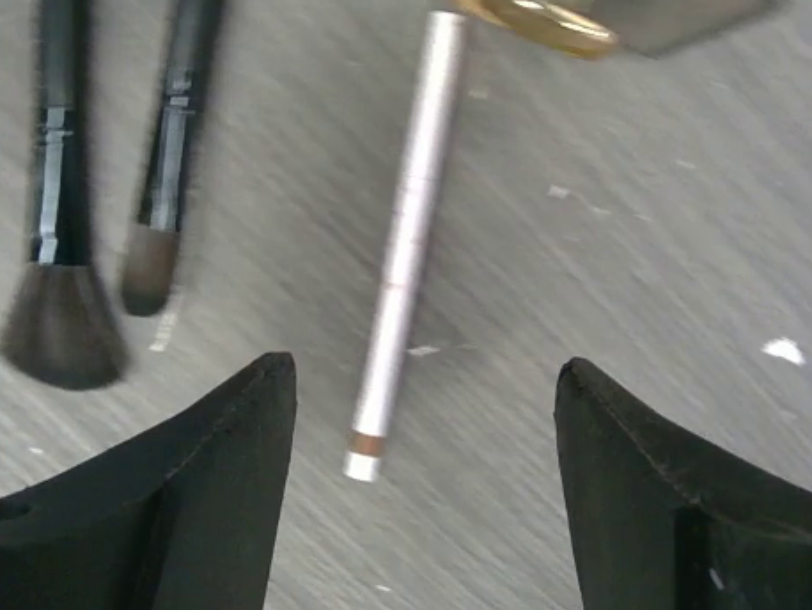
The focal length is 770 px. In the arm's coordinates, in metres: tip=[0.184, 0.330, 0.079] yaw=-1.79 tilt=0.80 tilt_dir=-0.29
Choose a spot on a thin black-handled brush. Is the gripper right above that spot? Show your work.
Thin black-handled brush: at (61, 337)
Spot straight below the gripper: (406, 329)
Error right in the image ≈ -0.090 m
Error up in the image ≈ -0.002 m
Image right, in the arm's axes = (cos(yaw), sin(yaw)) = (cos(-1.79), sin(-1.79)) = (-0.217, -0.976)
Image up, in the arm's axes = (-sin(yaw), cos(yaw)) = (0.976, -0.217)
Move = error right × image right + error up × image up = -0.090 × (-0.217, -0.976) + (-0.002) × (0.976, -0.217) = (0.018, 0.088) m
New position = tip + move = (0.184, 0.330) + (0.018, 0.088) = (0.202, 0.418) m
Length of the move = √(0.018² + 0.088²) = 0.090 m
Lined up (within 0.02 m)? 0.090 ≥ 0.02, so no
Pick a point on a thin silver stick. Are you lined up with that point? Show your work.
Thin silver stick: at (442, 62)
Spot straight below the gripper: (406, 329)
Error right in the image ≈ 0.009 m
Error up in the image ≈ 0.070 m
Image right, in the arm's axes = (cos(yaw), sin(yaw)) = (cos(-1.79), sin(-1.79)) = (-0.217, -0.976)
Image up, in the arm's axes = (-sin(yaw), cos(yaw)) = (0.976, -0.217)
Move = error right × image right + error up × image up = 0.009 × (-0.217, -0.976) + 0.070 × (0.976, -0.217) = (0.066, -0.024) m
New position = tip + move = (0.184, 0.330) + (0.066, -0.024) = (0.250, 0.306) m
Length of the move = √(0.066² + (-0.024)²) = 0.070 m
Lined up (within 0.02 m)? 0.070 ≥ 0.02, so no
